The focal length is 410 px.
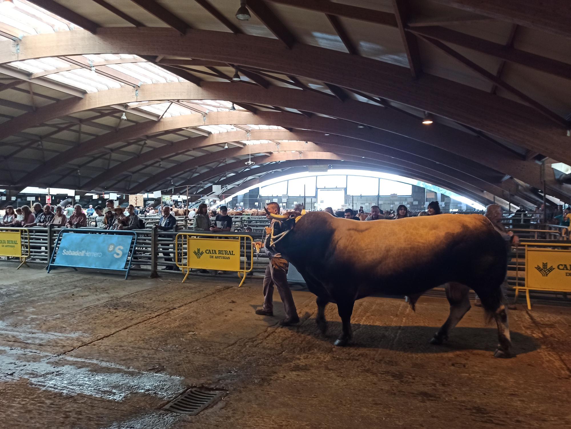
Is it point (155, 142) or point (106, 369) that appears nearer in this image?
point (106, 369)

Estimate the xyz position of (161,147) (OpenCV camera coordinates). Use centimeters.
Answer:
(-1098, -596, 3603)

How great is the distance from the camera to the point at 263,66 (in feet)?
42.8

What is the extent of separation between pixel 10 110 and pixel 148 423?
1051 inches

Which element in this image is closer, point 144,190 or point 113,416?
point 113,416

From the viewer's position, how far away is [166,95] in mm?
20359

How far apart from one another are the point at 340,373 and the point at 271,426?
4.37 feet

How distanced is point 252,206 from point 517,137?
48.2 m

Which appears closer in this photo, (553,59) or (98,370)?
(98,370)

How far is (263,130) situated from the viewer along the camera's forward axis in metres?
31.6

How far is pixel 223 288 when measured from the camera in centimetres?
926

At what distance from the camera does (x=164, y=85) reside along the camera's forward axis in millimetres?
20516

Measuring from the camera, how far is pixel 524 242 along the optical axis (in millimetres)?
8023

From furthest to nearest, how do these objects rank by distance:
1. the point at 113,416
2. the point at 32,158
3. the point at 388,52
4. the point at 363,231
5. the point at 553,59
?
the point at 32,158, the point at 388,52, the point at 553,59, the point at 363,231, the point at 113,416

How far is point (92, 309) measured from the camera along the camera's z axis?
7.34 meters

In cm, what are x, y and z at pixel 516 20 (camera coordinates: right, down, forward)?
(365, -306, 643)

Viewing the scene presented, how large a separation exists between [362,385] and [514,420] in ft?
4.49

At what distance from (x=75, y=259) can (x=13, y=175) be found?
2786 cm

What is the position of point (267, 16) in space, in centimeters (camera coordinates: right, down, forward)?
(-48, -543, 1116)

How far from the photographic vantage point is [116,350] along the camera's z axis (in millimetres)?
5227

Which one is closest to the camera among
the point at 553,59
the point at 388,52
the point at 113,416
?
the point at 113,416

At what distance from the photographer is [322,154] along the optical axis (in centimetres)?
4256

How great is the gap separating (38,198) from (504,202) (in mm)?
41057
